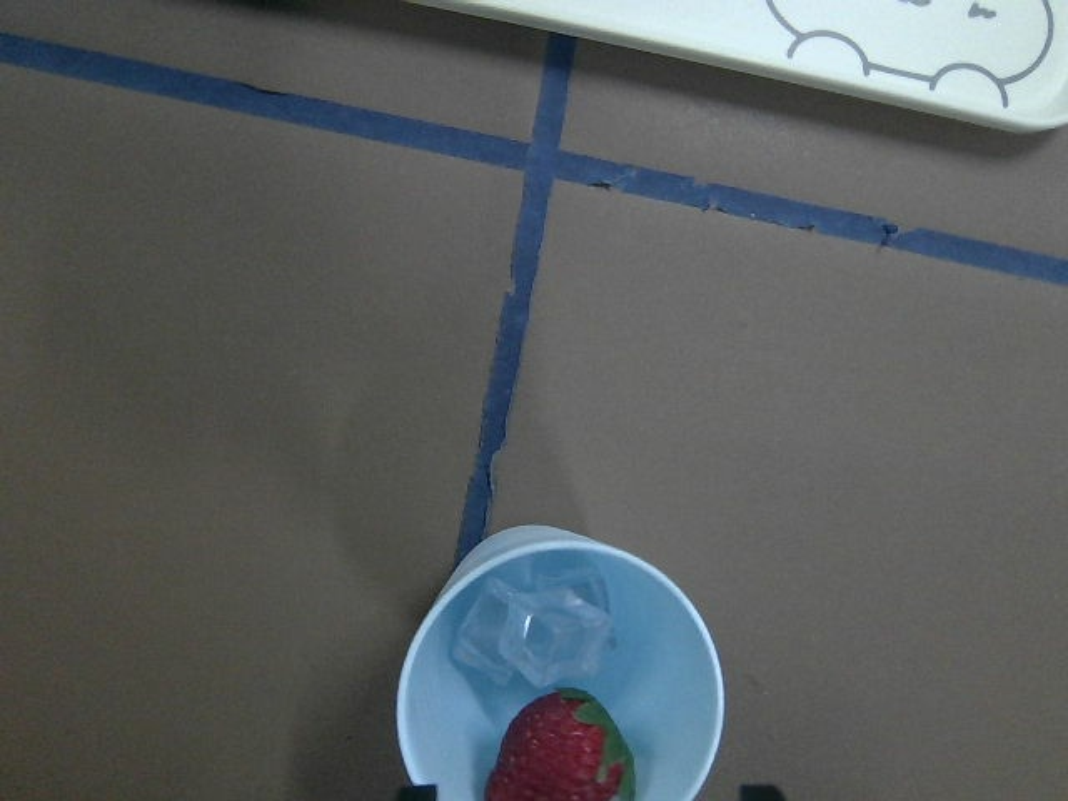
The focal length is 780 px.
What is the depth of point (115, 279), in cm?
24.8
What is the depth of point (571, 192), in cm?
26.4
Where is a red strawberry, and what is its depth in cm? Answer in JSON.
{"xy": [564, 751], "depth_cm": 19.4}
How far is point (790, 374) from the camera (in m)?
0.272
